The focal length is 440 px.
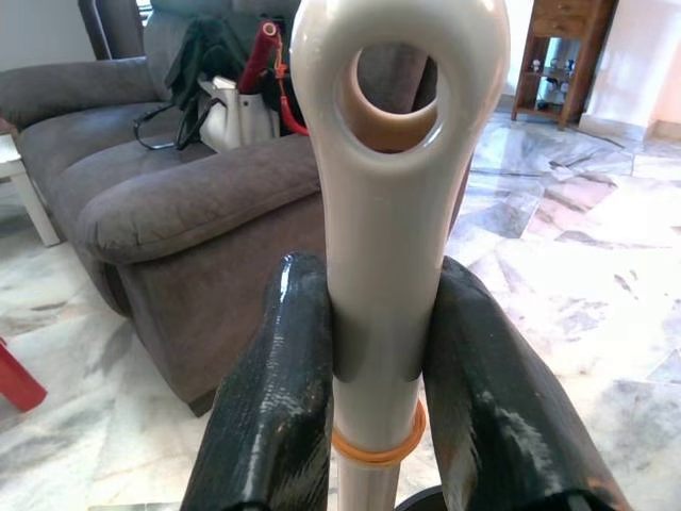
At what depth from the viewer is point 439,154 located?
0.062m

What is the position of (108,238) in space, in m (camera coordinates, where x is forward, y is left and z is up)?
(0.654, 0.352, 0.022)

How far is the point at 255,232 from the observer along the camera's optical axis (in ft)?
2.624

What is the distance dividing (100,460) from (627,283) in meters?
1.436

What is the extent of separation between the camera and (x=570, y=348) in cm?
108.9

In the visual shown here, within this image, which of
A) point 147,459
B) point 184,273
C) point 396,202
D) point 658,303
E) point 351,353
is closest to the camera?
point 396,202

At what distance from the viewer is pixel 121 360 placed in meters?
1.115

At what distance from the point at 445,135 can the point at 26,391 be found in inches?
48.10

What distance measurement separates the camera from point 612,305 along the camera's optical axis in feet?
3.991

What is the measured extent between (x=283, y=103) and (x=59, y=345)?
0.902 m

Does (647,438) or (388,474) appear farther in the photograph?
(647,438)

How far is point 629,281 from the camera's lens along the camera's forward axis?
130.0 cm

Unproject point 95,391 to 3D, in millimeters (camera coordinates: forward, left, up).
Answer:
(1036, 588, -328)

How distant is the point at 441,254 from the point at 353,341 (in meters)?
0.023

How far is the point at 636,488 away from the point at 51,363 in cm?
133.7

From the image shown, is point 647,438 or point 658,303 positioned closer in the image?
point 647,438

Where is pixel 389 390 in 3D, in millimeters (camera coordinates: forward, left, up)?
(90, -10, -28)

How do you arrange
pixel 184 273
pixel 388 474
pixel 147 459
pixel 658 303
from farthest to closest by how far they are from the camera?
pixel 658 303 > pixel 147 459 > pixel 184 273 > pixel 388 474

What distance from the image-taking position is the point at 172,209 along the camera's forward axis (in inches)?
26.95

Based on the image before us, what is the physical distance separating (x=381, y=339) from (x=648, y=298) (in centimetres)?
144.3

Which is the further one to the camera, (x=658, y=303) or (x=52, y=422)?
(x=658, y=303)

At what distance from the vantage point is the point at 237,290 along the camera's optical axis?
81.9cm

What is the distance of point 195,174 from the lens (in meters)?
0.763
